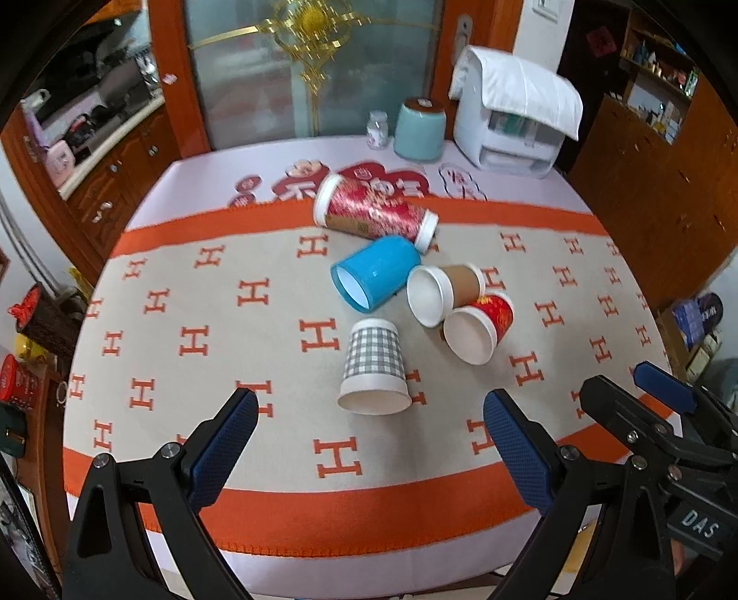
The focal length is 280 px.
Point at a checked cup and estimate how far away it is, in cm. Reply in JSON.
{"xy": [375, 371], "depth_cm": 26.1}
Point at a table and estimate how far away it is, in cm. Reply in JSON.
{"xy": [276, 530], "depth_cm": 22.7}
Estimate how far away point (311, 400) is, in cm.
30.9
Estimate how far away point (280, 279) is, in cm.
39.2
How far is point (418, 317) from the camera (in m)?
0.367
